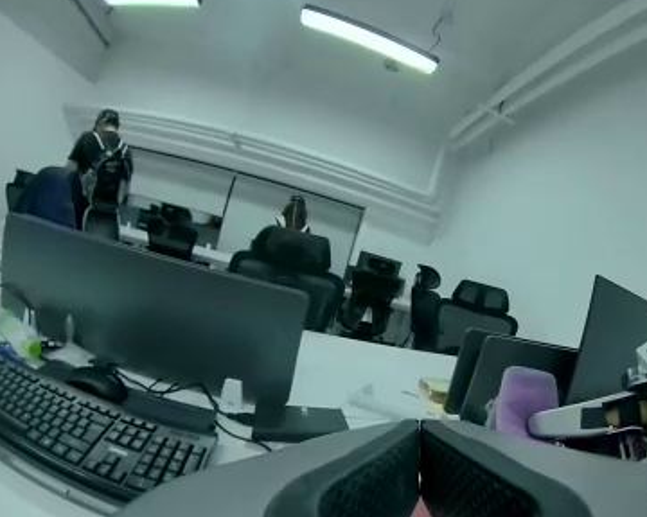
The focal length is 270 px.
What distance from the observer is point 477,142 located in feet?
9.725

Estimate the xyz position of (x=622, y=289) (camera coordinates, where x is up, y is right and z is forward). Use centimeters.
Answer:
(-6.2, 73.9, 41.0)

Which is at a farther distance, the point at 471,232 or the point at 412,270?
the point at 412,270

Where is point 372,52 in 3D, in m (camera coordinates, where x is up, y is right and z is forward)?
(2.256, 0.383, 2.635)

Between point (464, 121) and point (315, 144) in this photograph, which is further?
point (315, 144)

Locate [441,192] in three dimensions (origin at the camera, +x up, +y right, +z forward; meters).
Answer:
(0.921, 1.521, 3.375)

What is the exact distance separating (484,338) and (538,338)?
1306 millimetres

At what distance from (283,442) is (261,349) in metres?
0.177

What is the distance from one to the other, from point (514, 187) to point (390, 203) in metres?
1.713

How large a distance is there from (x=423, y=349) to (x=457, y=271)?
1.259 m

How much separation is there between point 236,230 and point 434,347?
2985 millimetres

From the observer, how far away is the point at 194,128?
3099mm

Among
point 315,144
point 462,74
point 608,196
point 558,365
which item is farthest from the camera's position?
point 315,144

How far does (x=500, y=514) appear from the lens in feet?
0.142

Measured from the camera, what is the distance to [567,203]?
4.453ft

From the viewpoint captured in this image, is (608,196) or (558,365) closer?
(558,365)

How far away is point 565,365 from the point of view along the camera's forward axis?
50.9 centimetres

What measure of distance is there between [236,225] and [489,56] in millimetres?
3475

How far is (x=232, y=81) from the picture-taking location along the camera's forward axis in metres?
3.366

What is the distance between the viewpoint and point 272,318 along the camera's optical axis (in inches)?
20.67

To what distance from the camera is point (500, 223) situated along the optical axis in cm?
209.8

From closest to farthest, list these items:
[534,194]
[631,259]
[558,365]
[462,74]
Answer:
[558,365], [631,259], [534,194], [462,74]

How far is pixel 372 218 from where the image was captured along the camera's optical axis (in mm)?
3611
